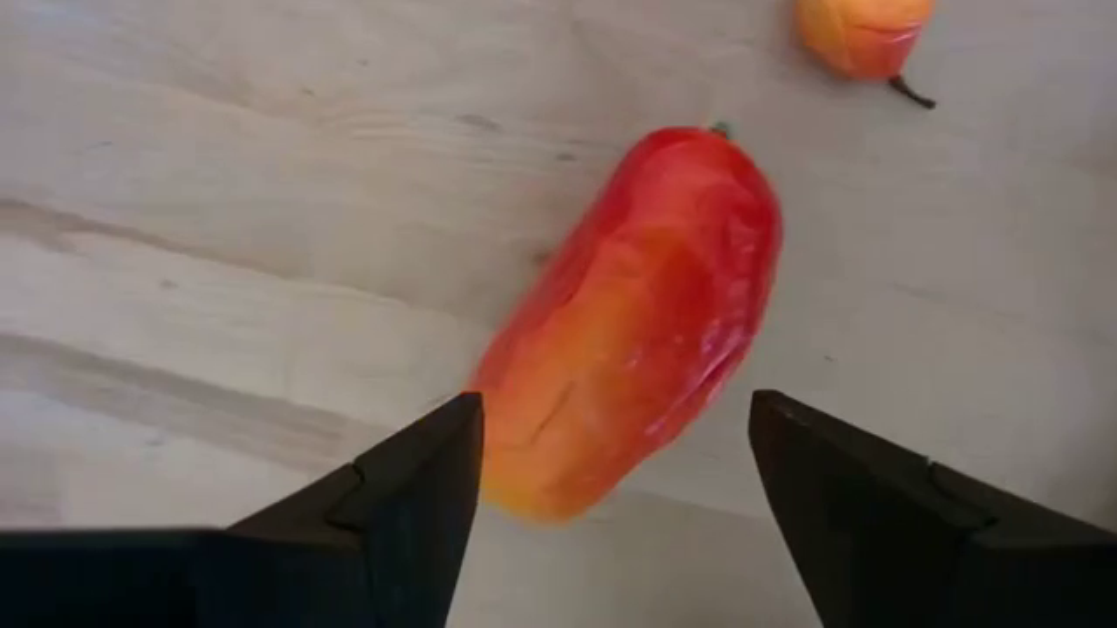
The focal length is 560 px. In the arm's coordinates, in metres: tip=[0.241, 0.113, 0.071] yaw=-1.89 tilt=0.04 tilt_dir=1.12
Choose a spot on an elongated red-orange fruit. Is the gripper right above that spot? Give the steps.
Elongated red-orange fruit: pixel (632, 321)
Going straight down, the gripper lands at: (608, 347)
Gap right in the picture ~ 0.006 m
Gap up in the picture ~ 0.006 m
Picture right, in the arm's axes = (cos(yaw), sin(yaw)) = (cos(-1.89), sin(-1.89)) = (-0.314, -0.949)
Picture up, in the arm's axes = (-sin(yaw), cos(yaw)) = (0.949, -0.314)
Move = gap right * picture right + gap up * picture up = 0.006 * (-0.314, -0.949) + 0.006 * (0.949, -0.314) = (0.004, -0.008) m
Target = tip + move = (0.241, 0.113) + (0.004, -0.008) = (0.245, 0.105) m
Distance to move = sqrt(0.004**2 + (-0.008)**2) = 0.009 m
Lined up (within 0.02 m)? 0.009 < 0.02, so yes
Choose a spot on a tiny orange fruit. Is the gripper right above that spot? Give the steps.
Tiny orange fruit: pixel (863, 35)
Going straight down, the gripper lands at: (608, 347)
Gap right in the picture ~ 0.066 m
Gap up in the picture ~ 0.074 m
Picture right, in the arm's axes = (cos(yaw), sin(yaw)) = (cos(-1.89), sin(-1.89)) = (-0.314, -0.949)
Picture up, in the arm's axes = (-sin(yaw), cos(yaw)) = (0.949, -0.314)
Move = gap right * picture right + gap up * picture up = 0.066 * (-0.314, -0.949) + 0.074 * (0.949, -0.314) = (0.050, -0.086) m
Target = tip + move = (0.241, 0.113) + (0.050, -0.086) = (0.291, 0.027) m
Distance to move = sqrt(0.050**2 + (-0.086)**2) = 0.099 m
Lined up (within 0.02 m)? 0.099 >= 0.02, so no
